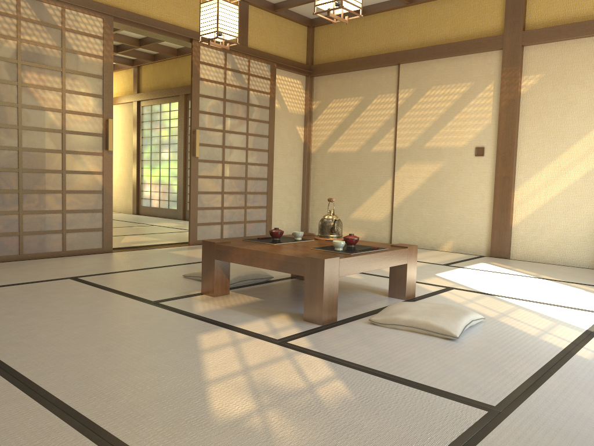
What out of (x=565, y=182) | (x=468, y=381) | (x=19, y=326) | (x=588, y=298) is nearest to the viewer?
(x=468, y=381)

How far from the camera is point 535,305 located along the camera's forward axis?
332cm

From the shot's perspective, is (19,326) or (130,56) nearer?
(19,326)

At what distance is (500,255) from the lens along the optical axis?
5523 millimetres

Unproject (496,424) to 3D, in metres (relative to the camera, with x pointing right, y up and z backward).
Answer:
(0.63, -0.63, -1.62)

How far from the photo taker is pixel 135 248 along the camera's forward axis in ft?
17.9

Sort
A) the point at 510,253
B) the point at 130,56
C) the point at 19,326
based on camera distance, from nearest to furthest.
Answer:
the point at 19,326 → the point at 510,253 → the point at 130,56

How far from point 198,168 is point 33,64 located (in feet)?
6.41

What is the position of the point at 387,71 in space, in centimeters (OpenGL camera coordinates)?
(114, 190, -646)

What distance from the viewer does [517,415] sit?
1690mm

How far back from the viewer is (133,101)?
1010 centimetres

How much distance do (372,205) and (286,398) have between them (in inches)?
200

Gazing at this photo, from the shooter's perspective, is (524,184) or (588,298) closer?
(588,298)

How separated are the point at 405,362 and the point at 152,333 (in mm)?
1188

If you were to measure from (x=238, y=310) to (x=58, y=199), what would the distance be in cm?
260

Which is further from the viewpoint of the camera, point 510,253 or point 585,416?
point 510,253

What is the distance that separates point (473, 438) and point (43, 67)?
176 inches

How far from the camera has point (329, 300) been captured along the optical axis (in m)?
2.71

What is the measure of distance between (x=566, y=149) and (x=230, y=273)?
3639 mm

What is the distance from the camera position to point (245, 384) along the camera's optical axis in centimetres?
187

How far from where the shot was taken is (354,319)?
2.82 meters

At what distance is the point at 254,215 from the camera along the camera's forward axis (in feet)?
21.4

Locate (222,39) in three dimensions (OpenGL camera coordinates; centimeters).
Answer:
(-57, 140, -394)
